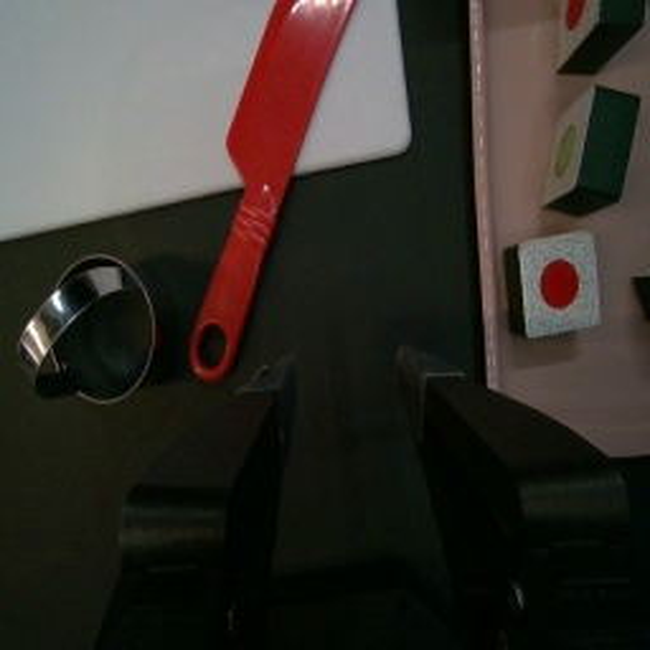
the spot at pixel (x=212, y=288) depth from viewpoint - 21.7cm
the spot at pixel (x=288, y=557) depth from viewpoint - 22.5cm
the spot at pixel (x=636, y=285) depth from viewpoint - 20.9cm
